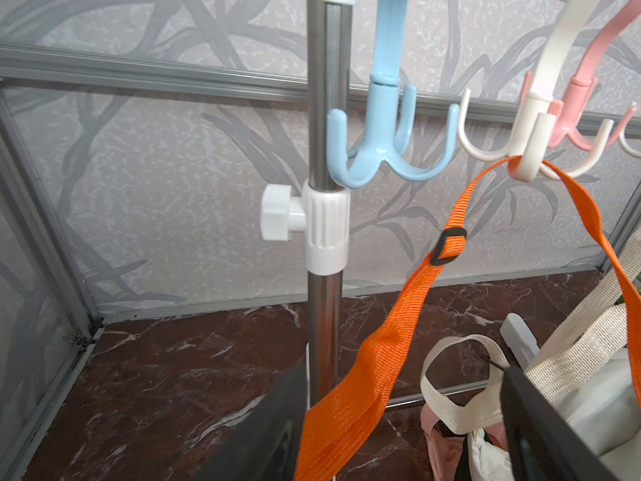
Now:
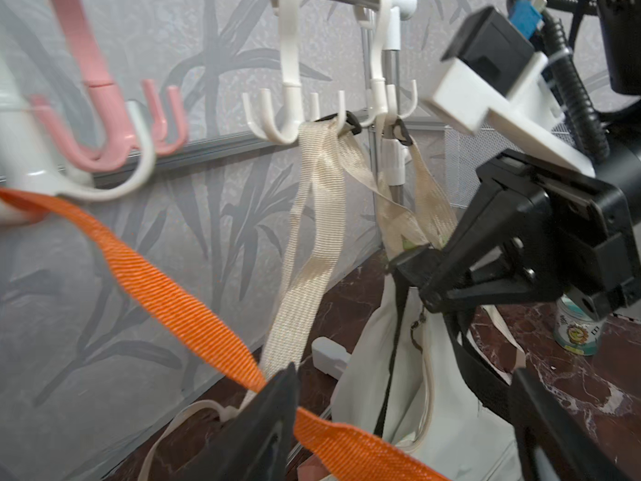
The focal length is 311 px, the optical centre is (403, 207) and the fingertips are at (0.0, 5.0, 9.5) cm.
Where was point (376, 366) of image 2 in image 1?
[614, 403]
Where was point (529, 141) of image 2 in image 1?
out of view
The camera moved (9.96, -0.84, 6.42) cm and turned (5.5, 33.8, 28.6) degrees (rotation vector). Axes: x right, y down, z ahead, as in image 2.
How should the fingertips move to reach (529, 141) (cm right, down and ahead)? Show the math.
Same point in image 1: out of view, so can't triangulate
Depth by eye ≈ 15.4 cm
Right of the camera ≈ 6.2 cm
Down from the camera ≈ -3.0 cm
Offset = (right, down, depth) - fingertips = (6.2, -3.0, 15.4) - (0.0, 5.0, 9.5) = (6.2, -8.0, 5.9) cm
Would closing now pinch that exact spot? no
